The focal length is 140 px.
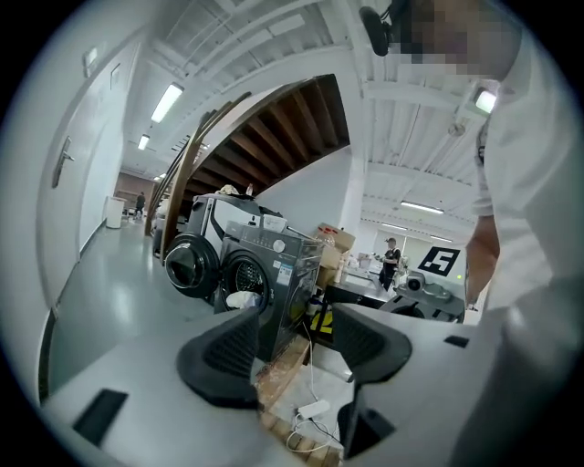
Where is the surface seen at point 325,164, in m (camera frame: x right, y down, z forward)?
(0.545, -1.206, 2.179)

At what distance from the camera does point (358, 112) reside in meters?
1.186

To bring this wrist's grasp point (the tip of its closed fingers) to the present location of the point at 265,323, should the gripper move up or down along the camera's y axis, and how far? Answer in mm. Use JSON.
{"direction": "down", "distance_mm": 471}

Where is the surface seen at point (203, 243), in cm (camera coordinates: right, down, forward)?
(-62.1, 6.4, 85.7)

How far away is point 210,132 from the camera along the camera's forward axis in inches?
61.17

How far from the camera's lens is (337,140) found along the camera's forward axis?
189.2 centimetres

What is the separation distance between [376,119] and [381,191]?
2.564 meters

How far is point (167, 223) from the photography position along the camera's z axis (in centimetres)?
153.9

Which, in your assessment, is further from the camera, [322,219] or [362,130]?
[322,219]

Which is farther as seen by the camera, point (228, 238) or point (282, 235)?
point (228, 238)

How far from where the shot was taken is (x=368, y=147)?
1841 millimetres

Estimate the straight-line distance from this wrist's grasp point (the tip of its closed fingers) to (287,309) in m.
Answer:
0.723

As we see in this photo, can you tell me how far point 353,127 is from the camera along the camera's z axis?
1.434 m

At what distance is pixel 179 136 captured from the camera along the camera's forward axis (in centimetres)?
237.1

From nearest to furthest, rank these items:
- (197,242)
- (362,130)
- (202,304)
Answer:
1. (197,242)
2. (202,304)
3. (362,130)

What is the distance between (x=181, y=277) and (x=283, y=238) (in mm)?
839

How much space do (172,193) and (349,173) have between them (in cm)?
268.4

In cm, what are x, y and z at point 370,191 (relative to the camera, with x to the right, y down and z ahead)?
(231.8, -130.0, 376.2)

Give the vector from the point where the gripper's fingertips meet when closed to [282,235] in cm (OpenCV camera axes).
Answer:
(-6.5, -4.8, 60.1)

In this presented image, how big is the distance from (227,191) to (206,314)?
125.0cm

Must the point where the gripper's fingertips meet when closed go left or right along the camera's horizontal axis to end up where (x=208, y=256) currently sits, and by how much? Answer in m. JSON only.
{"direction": "left", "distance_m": 0.591}

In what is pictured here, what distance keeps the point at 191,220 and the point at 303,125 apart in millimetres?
1807

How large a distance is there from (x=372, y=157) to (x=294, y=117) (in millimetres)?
1741

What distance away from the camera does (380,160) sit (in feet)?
7.423

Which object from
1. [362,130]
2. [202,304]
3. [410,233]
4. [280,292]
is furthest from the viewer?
[410,233]

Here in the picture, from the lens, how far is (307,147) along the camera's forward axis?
203.1cm
